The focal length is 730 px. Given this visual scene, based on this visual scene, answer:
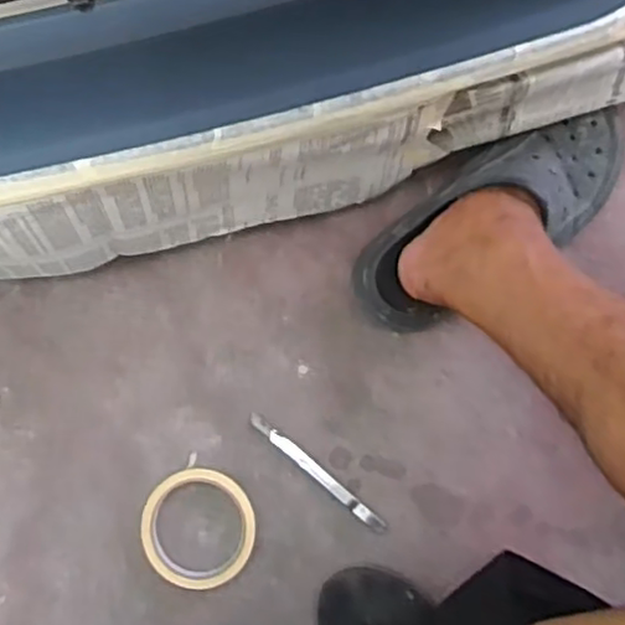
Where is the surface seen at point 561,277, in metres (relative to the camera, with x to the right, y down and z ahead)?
(0.181, -0.029, 0.570)

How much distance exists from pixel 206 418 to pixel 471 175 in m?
0.319

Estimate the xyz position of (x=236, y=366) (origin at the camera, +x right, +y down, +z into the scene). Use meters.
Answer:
(-0.073, 0.048, 0.673)

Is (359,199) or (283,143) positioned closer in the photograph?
(283,143)

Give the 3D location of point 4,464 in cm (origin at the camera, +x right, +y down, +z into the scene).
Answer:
(-28.1, 13.7, 64.7)

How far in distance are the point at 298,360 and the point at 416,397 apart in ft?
0.367

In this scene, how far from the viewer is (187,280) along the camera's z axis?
679mm

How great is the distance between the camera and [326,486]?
2.180 feet

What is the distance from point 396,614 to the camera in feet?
2.097

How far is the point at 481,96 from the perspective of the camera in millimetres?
575

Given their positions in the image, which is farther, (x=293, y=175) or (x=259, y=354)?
(x=259, y=354)

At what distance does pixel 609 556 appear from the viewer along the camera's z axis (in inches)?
27.21

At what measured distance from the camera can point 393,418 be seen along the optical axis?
0.686 m

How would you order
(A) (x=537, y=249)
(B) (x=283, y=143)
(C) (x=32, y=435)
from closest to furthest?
(B) (x=283, y=143)
(A) (x=537, y=249)
(C) (x=32, y=435)

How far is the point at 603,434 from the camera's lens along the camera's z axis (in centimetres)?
50.7

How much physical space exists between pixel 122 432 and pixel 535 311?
362mm

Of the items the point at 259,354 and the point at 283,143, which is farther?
the point at 259,354

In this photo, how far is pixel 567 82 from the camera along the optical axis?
589 millimetres

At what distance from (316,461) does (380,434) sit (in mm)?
63

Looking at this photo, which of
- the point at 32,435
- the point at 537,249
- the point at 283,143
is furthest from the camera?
the point at 32,435

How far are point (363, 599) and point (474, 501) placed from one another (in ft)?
0.420

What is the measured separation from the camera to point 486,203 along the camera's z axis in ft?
2.023

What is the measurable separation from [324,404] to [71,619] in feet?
0.940
